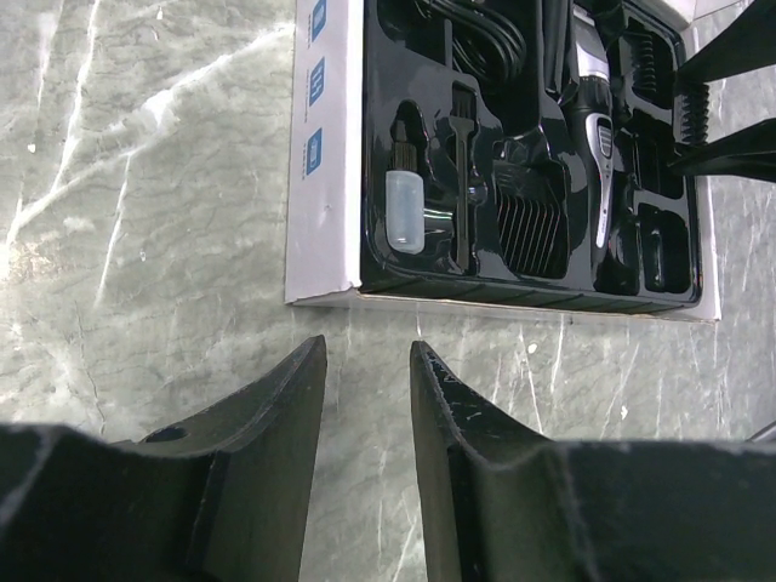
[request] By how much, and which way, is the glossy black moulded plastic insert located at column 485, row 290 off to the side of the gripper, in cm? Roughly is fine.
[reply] right 5 centimeters
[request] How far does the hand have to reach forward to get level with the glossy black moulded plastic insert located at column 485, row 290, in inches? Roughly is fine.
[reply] 2 inches
